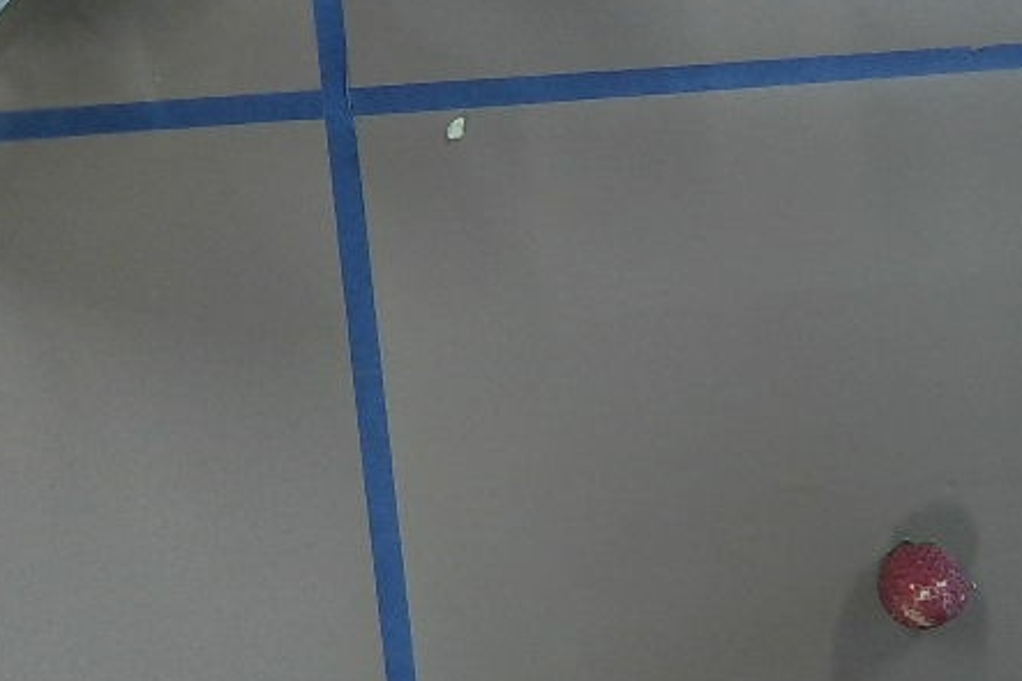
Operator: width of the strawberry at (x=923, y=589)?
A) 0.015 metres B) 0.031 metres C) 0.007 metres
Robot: B
